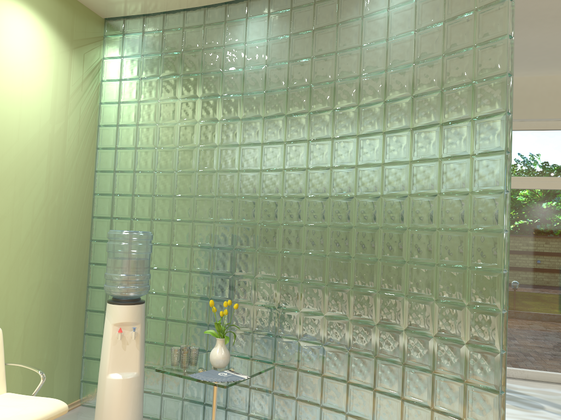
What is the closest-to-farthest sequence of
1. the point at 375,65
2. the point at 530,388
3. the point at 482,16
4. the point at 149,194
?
1. the point at 482,16
2. the point at 375,65
3. the point at 149,194
4. the point at 530,388

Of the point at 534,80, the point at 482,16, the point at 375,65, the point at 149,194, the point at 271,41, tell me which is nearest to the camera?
the point at 482,16

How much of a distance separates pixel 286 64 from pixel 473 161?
5.30 feet

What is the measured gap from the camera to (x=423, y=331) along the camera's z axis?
109 inches

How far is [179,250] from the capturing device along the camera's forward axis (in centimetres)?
390

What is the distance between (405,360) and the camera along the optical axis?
112 inches

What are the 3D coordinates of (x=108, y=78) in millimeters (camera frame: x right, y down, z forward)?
(-1496, -1148, 4232)

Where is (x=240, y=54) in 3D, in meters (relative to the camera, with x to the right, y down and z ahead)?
(-0.31, -1.21, 3.78)

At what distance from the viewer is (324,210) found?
3315 millimetres

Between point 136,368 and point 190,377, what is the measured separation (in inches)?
18.5

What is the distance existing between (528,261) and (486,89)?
3.79 m

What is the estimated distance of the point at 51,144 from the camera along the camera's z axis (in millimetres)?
3719

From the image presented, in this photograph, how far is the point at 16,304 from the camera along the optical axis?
344cm

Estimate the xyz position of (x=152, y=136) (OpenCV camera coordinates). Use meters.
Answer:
(-1.07, -0.62, 4.06)

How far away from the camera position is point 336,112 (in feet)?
10.8

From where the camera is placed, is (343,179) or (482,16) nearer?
(482,16)

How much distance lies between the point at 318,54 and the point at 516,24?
2135 mm

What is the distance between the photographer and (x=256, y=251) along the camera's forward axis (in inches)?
142

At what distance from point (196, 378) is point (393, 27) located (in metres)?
2.52

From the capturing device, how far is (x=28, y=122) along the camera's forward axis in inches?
137

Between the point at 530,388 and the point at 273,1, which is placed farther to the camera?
the point at 530,388

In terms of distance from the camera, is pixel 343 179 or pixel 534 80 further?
pixel 534 80

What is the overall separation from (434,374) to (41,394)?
290 cm
